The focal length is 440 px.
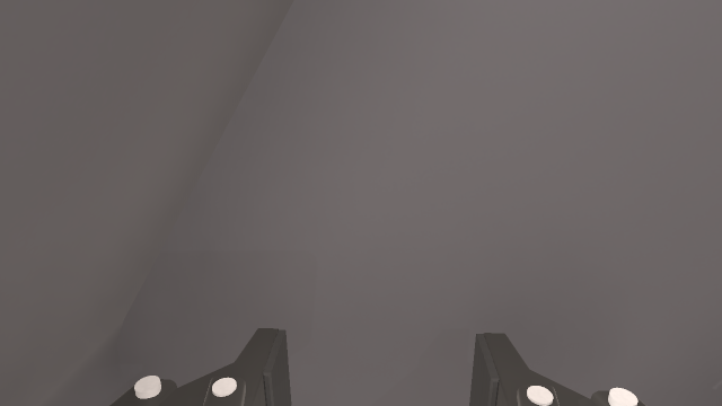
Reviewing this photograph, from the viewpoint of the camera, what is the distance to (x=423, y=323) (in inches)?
4.71

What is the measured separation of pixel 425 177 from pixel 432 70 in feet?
0.08

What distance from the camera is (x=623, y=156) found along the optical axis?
0.10 meters

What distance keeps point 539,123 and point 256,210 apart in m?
0.07

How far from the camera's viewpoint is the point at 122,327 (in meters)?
0.13

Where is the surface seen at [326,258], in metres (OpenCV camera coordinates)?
(-0.009, 0.015, 0.115)

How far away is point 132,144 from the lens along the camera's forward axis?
6.2 centimetres

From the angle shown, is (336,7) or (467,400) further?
(467,400)

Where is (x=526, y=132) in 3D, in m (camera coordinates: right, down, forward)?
(0.038, -0.016, 0.101)

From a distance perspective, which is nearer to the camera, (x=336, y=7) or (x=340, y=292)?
(x=336, y=7)

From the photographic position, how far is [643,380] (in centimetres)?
12.1

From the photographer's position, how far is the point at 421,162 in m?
0.10

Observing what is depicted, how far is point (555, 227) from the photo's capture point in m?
0.11

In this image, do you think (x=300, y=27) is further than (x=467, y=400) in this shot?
No

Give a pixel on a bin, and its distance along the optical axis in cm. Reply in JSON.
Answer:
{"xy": [360, 194], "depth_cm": 10.9}

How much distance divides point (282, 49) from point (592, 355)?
0.371 ft

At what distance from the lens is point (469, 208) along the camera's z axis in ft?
0.35

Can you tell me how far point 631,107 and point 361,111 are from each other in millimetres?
60
